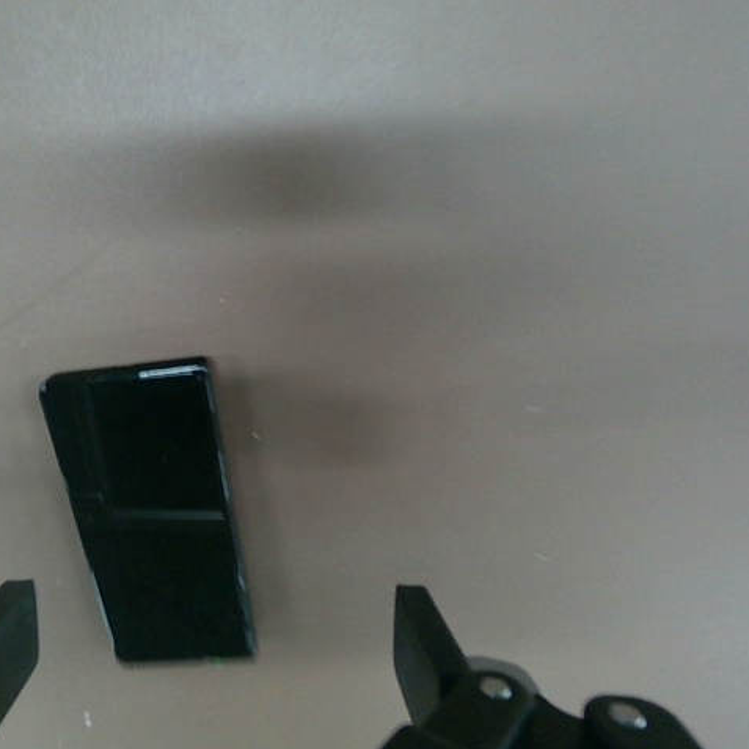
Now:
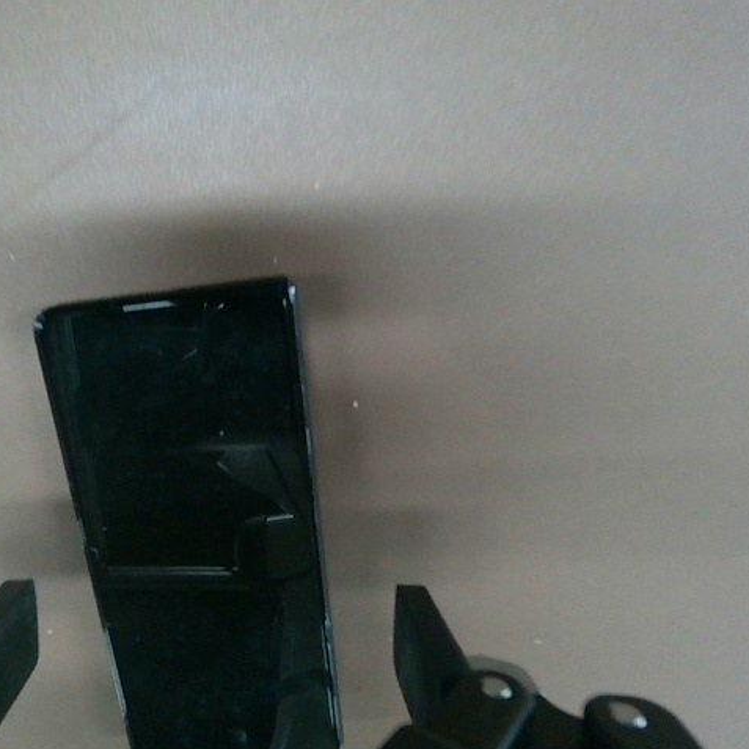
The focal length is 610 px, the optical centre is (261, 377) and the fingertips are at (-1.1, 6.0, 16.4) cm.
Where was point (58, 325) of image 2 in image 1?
[56, 393]
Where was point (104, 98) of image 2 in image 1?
[78, 247]
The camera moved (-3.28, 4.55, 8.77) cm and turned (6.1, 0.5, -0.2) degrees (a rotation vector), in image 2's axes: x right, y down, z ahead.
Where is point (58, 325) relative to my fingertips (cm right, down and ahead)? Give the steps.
Match in image 1: (56, 393)
Lens distortion: small
With the camera's turn undone = (56, 393) rotated by (-6.1, -0.5, 0.2) degrees = (48, 458)
Parallax in y = 458 − 325 = 133 px
Pixels from centre = 458 − 377 = 81 px
Depth = (focal length × move down − pixels from centre × move ahead) / parallax = (610 × 4.55 − 81 × 8.77) / 133 = (2775.5 − 710.37) / 133 = 2065.13 / 133 = 15.5 cm
Right of the camera = (x − centre x) × depth / focal length = (58 − 261) × 15.5 / 610 = -5.2 cm
Down from the camera = (y − centre y) × depth / focal length = (325 − 377) × 15.5 / 610 = -1.3 cm
From the fingertips = (right, down, depth) − fingertips = (-5.2, -1.3, 15.5) − (-1.1, 6.0, 16.4) = (-4.1, -7.3, -0.9) cm
Is that point where the fingertips would close? no
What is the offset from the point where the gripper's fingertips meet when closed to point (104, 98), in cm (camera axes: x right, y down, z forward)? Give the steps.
Match in image 1: (78, 247)
Lens distortion: small
With the camera's turn undone = (78, 247) rotated by (-6.1, -0.5, 0.2) degrees = (76, 313)
Parallax in y = 313 − 98 = 215 px
Pixels from centre = 313 − 377 = -64 px
Depth = (focal length × move down − pixels from centre × move ahead) / parallax = (610 × 4.55 − (-64) × 8.77) / 215 = (2775.5 − (-561.28)) / 215 = 3336.78 / 215 = 15.5 cm
Right of the camera = (x − centre x) × depth / focal length = (104 − 261) × 15.5 / 610 = -4.0 cm
Down from the camera = (y − centre y) × depth / focal length = (98 − 377) × 15.5 / 610 = -7.1 cm
From the fingertips = (right, down, depth) − fingertips = (-4.0, -7.1, 15.5) − (-1.1, 6.0, 16.4) = (-2.9, -13.1, -0.9) cm
Is that point where the fingertips would close? no
